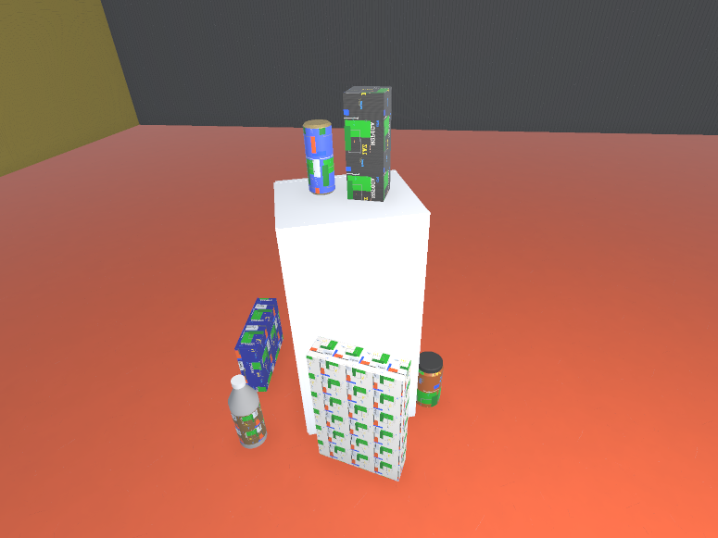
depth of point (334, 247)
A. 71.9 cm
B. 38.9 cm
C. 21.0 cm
A.
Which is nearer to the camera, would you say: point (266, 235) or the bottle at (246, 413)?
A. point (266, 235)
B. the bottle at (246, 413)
B.
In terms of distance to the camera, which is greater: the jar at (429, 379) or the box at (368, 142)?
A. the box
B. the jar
B.
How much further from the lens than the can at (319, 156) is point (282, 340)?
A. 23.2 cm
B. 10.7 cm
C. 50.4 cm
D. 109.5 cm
C.
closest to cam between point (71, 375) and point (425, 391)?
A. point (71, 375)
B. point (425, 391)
B.
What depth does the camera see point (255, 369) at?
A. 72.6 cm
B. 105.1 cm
B.
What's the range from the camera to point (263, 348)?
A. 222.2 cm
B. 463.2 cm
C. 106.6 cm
C.
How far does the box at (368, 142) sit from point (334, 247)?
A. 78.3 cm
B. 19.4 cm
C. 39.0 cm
B.
